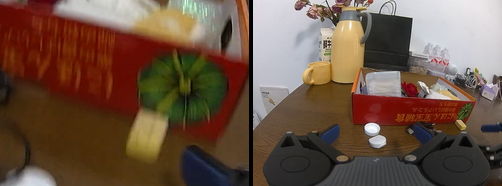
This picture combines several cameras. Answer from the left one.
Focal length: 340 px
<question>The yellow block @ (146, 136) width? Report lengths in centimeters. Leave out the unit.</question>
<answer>2.3</answer>
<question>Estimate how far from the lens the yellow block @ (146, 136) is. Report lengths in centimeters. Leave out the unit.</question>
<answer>21.0</answer>
